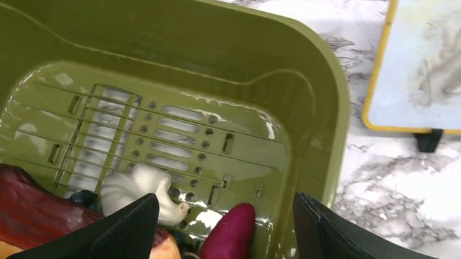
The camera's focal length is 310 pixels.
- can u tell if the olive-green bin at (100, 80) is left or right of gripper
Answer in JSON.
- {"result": "left"}
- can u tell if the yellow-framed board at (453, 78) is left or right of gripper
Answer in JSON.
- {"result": "right"}
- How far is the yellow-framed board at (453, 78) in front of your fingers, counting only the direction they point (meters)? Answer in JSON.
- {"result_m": 0.192}
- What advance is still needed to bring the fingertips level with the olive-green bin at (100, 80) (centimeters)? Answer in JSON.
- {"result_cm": 24.0}
